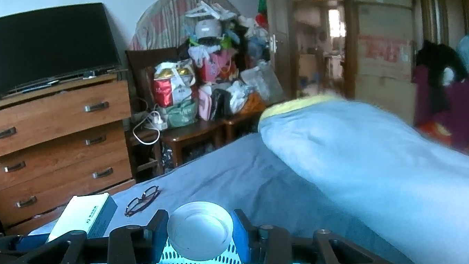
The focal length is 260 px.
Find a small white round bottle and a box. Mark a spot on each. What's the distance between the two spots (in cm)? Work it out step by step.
Small white round bottle: at (200, 237), depth ≈ 13.2 cm
Box: at (88, 216), depth ≈ 23.2 cm
Gap in the image plane ≈ 11.2 cm
Depth gap = 23.2 − 13.2 = 10.0 cm
Total distance = √(gap in the image plane² + depth gap²) = √(11.2² + 10.0²) = 15.0 cm
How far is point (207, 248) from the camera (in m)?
0.13
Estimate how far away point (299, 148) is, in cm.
81.0
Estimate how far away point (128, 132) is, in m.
1.47
